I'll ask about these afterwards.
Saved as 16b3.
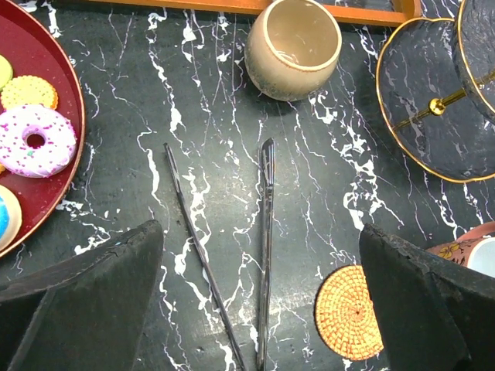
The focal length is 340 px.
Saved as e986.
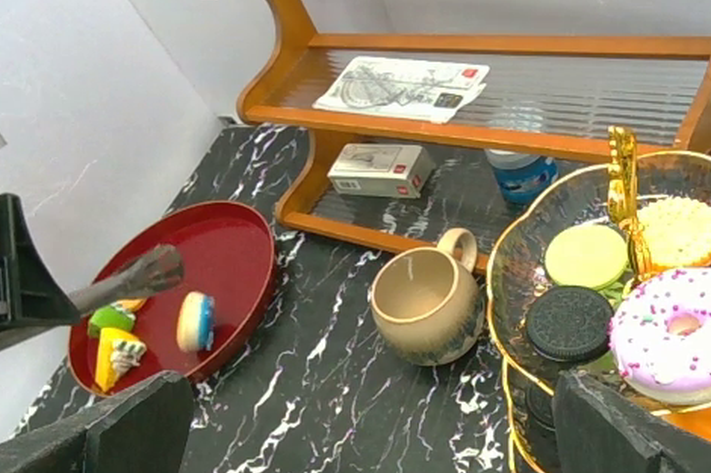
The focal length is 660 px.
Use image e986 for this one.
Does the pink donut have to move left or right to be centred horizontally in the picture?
Left

